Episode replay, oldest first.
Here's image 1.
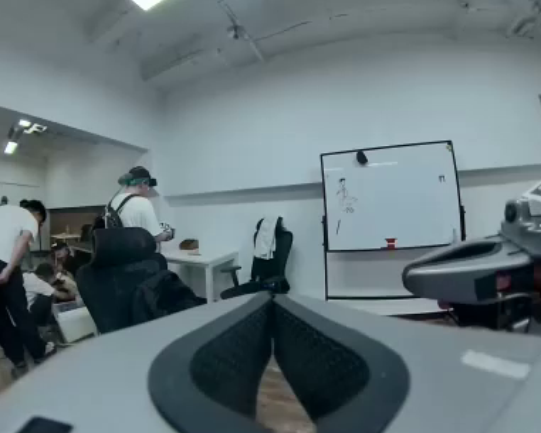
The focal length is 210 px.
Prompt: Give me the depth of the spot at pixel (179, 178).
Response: about 2.69 meters

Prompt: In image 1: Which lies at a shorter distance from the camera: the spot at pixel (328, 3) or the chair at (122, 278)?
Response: the chair at (122, 278)

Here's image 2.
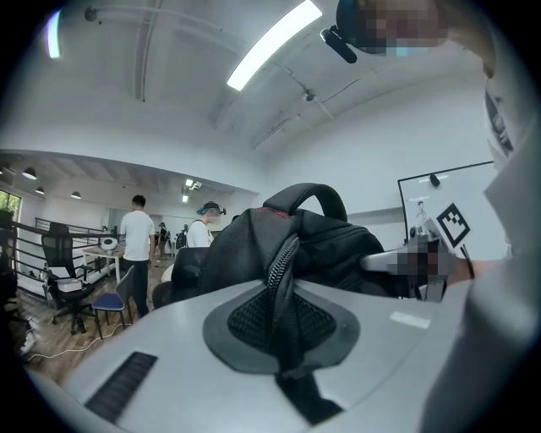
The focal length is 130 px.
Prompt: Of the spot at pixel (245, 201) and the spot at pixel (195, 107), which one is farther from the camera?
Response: the spot at pixel (245, 201)

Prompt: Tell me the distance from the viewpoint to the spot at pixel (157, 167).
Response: about 1.50 meters

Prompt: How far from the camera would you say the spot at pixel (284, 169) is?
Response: about 2.44 meters

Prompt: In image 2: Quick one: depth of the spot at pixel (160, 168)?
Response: about 1.53 meters

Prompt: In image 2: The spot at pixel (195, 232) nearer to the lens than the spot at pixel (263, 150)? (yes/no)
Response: yes

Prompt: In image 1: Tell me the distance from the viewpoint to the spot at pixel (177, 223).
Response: about 2.85 meters

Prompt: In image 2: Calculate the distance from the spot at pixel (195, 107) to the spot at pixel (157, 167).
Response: about 1.35 meters

